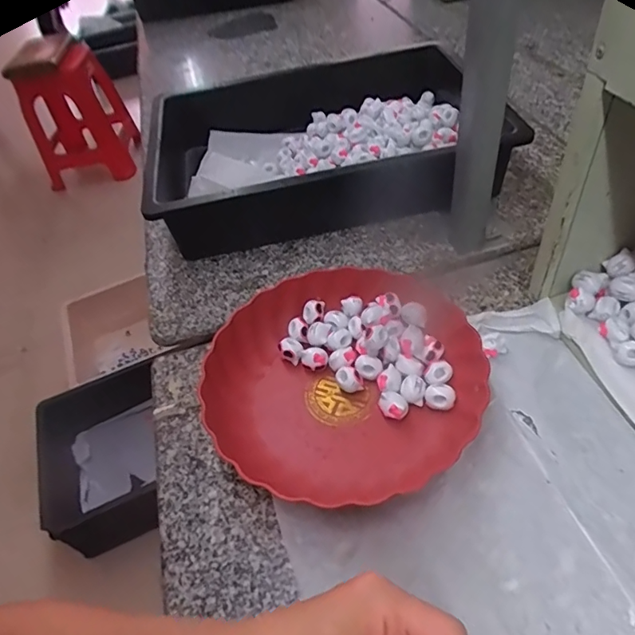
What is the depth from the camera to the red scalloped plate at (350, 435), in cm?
45.1
